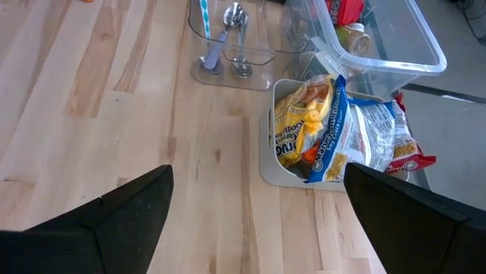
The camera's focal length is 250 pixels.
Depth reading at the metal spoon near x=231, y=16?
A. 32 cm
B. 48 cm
B. 48 cm
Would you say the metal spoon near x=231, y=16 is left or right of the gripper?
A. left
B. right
A. left
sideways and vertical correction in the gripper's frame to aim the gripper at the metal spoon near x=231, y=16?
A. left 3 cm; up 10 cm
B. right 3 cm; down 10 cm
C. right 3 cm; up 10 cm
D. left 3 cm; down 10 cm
A. left 3 cm; up 10 cm
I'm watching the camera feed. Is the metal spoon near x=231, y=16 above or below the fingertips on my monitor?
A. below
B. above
B. above
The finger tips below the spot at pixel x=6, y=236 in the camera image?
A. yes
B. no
B. no
